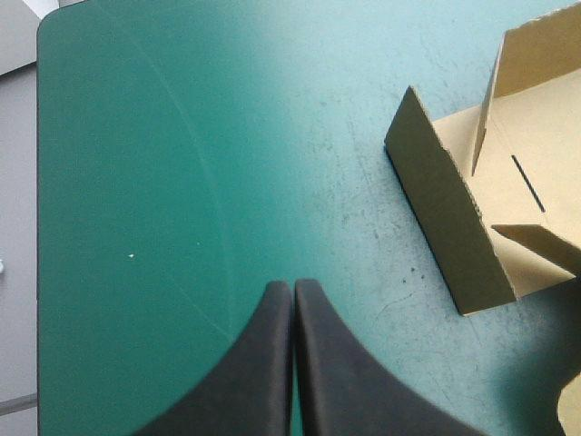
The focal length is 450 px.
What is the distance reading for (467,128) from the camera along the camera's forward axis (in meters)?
0.441

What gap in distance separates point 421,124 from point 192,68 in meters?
0.279

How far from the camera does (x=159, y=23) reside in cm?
54.0

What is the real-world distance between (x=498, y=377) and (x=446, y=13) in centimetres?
36.4

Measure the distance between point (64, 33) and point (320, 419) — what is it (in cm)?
61.3

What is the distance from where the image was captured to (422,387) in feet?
1.231

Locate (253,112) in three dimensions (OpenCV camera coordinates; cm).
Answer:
(-3.6, -9.0, 48.3)

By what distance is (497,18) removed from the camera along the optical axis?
1.557 feet

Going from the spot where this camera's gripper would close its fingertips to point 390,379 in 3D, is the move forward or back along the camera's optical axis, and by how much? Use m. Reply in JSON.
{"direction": "back", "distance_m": 0.047}

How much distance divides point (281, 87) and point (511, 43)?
223 millimetres

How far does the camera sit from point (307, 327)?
91mm

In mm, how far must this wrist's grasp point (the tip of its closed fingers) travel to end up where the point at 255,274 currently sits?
312

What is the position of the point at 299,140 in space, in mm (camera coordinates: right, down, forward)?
(13, -57, 465)

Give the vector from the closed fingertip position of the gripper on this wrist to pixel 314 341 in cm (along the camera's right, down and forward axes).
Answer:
(0.4, -0.4, -3.5)

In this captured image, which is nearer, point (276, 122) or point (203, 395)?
point (203, 395)

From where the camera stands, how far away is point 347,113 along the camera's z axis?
0.466m

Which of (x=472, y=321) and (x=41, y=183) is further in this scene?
(x=41, y=183)

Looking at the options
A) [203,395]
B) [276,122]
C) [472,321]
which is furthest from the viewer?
[276,122]

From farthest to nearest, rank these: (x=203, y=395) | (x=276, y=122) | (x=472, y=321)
(x=276, y=122) → (x=472, y=321) → (x=203, y=395)

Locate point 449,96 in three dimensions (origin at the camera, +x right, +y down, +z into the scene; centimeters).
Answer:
(16.4, -10.0, 45.4)

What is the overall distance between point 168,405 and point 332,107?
326 millimetres

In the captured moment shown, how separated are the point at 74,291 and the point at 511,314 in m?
0.406

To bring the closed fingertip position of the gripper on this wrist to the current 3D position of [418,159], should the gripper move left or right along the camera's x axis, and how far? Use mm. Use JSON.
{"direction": "right", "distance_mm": 110}

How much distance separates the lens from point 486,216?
1.349 feet

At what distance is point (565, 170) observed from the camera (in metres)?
0.414

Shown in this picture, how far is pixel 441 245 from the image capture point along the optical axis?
388 mm
